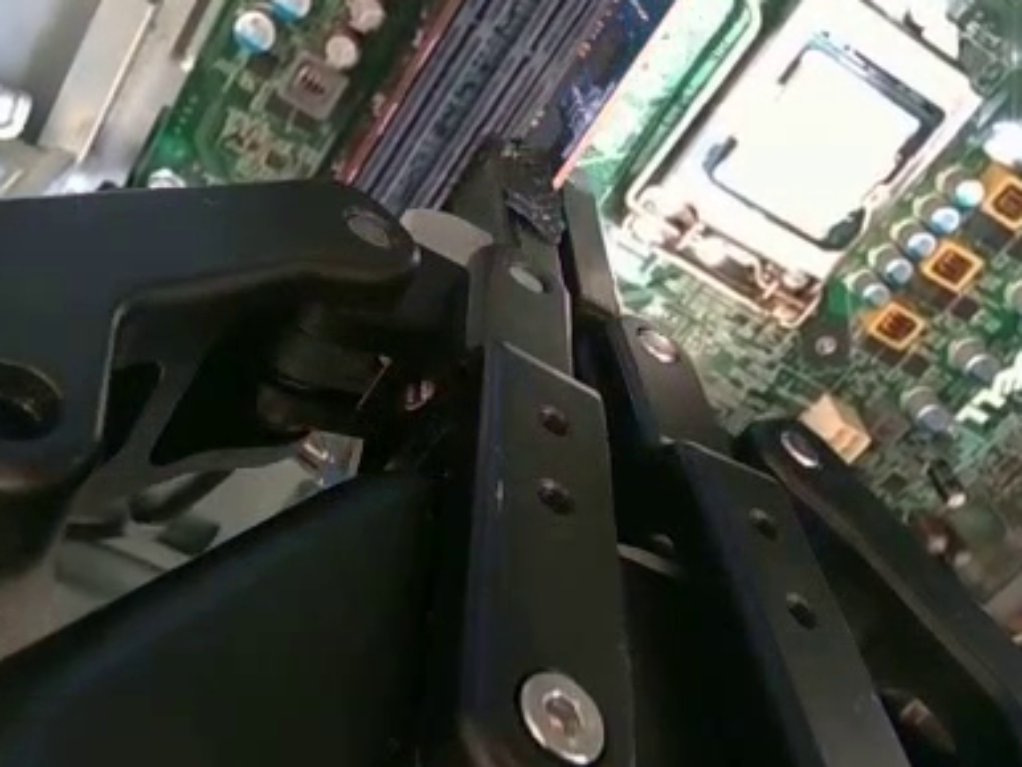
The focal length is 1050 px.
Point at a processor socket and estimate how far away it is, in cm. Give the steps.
Position in the image: (835, 112)
Opposite edges: (695, 273), (907, 19)
Size in the image = √((907 − 695)² + (273 − 19)²) = 331 px
True size ≈ 6.8 cm
Distance from the camera = focal length × true size / size in the image = 1050 × 6.8 / 331 = 21.6 cm
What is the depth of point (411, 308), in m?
0.113
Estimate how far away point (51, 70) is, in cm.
22.6
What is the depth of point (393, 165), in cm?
21.6
